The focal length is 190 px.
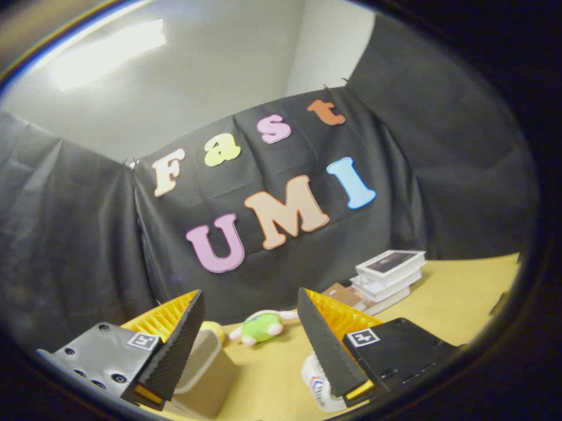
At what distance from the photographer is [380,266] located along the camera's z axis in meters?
0.59

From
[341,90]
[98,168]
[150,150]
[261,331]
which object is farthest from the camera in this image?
[150,150]

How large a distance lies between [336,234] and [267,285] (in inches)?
18.18

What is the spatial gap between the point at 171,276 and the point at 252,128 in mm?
1212

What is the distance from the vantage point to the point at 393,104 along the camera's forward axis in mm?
872

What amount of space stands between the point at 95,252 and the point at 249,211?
0.90 meters

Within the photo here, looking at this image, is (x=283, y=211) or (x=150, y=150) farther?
(x=150, y=150)

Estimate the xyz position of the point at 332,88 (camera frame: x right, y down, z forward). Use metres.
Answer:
(0.473, -1.148, 1.232)

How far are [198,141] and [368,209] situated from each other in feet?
3.97

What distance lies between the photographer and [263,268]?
36.93 inches

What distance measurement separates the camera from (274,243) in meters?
0.97

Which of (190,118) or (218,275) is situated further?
(190,118)

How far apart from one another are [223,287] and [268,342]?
53.2 cm

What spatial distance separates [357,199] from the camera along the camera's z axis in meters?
0.98

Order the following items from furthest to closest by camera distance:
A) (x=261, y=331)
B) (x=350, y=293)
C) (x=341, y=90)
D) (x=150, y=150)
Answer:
(x=150, y=150), (x=341, y=90), (x=350, y=293), (x=261, y=331)

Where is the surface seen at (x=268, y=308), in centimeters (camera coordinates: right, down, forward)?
(-4.9, 58.5, 88.1)

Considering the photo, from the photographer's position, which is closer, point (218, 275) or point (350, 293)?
point (350, 293)

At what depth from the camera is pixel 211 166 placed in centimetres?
112.1

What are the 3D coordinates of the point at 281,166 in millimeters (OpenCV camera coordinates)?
(6, -285, 1073)

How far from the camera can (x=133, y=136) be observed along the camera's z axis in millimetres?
1369

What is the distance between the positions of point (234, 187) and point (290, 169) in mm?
338

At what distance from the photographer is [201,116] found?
1.70 m

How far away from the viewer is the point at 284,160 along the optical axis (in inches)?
42.68
